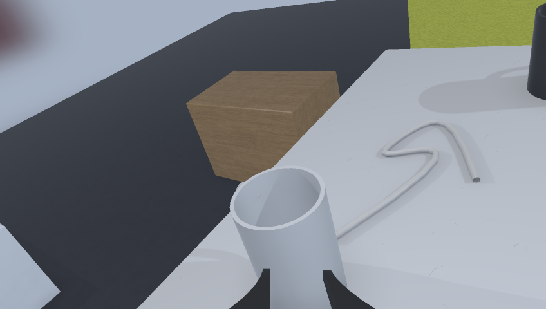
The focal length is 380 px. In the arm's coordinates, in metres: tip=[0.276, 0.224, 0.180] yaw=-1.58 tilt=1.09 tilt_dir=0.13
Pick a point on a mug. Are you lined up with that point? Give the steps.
Mug: at (292, 241)
Spot straight below the gripper: below the picture
Gap right in the picture ~ -0.009 m
Gap up in the picture ~ 0.061 m
Picture right, in the arm's axes = (cos(yaw), sin(yaw)) = (cos(-1.58), sin(-1.58)) = (-0.009, -1.000)
Picture up, in the arm's axes = (-sin(yaw), cos(yaw)) = (1.000, -0.009)
Move = gap right * picture right + gap up * picture up = -0.009 * (-0.009, -1.000) + 0.061 * (1.000, -0.009) = (0.061, 0.008) m
Target = tip + move = (0.276, 0.224) + (0.061, 0.008) = (0.337, 0.232) m
Length of the move = sqrt(0.061**2 + 0.008**2) = 0.062 m
Lined up (within 0.02 m)? 0.062 >= 0.02, so no
